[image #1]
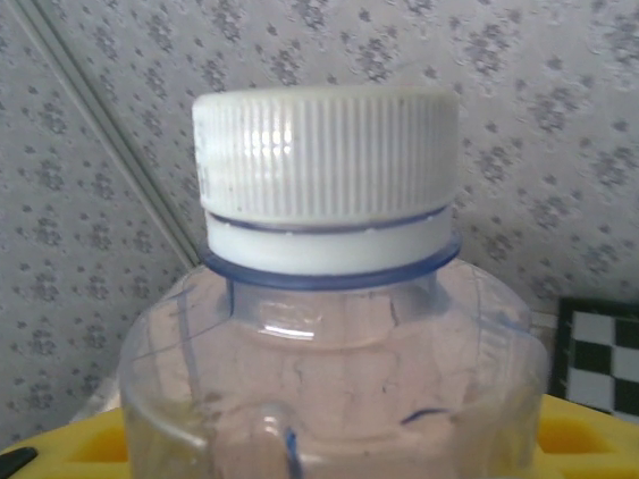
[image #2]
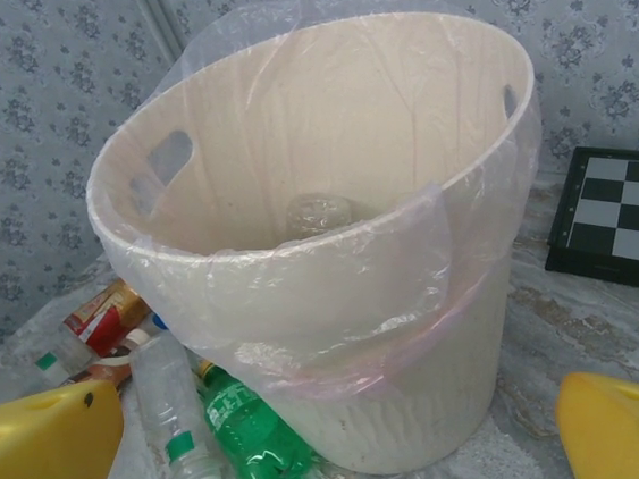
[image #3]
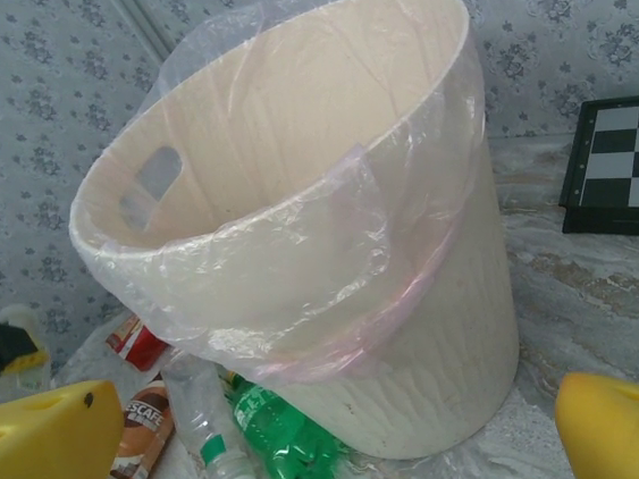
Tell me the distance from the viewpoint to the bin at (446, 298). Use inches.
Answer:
9.7
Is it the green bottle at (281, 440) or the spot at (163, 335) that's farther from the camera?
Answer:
green bottle at (281, 440)
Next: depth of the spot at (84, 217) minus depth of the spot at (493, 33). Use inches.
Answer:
-10.7
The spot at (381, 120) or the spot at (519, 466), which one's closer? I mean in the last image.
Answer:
spot at (519, 466)
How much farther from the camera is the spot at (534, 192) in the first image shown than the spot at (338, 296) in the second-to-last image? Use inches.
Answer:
12.1
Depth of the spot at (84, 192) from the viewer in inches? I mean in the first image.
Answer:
28.9
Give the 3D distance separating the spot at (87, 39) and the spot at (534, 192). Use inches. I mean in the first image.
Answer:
25.5
